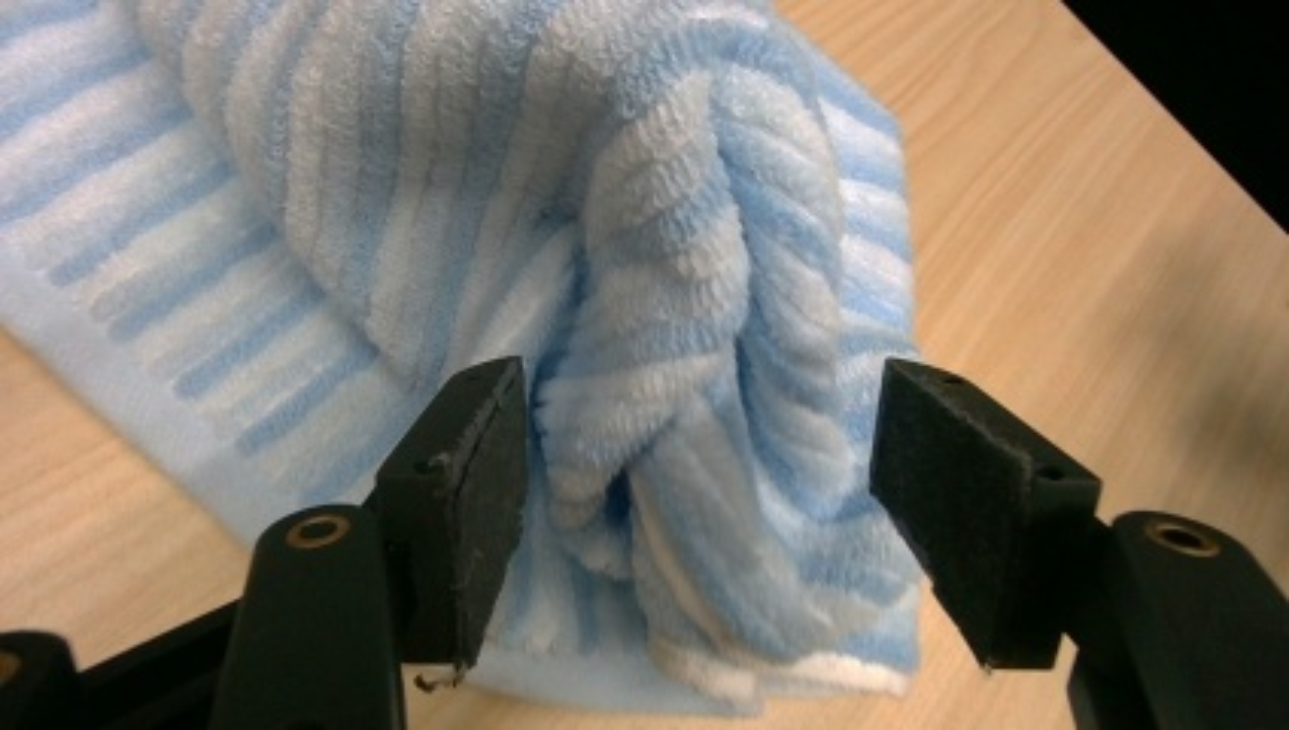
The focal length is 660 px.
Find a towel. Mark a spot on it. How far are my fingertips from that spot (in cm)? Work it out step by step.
Where the fingertips would meet: pixel (701, 409), depth ≈ 11.4 cm
Towel: pixel (715, 378), depth ≈ 11.1 cm
Forward = object depth − fingertip depth = 11.1 − 11.4 = -0.3 cm
Right of the fingertips ≈ 0.2 cm
Down from the fingertips ≈ -0.5 cm
Straight-line distance = √(forward² + right² + down²) = √((-0.3)² + 0.2² + (-0.5)²) = 0.6 cm
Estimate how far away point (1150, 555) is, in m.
0.062
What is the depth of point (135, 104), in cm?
15.9
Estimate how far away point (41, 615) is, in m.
0.125
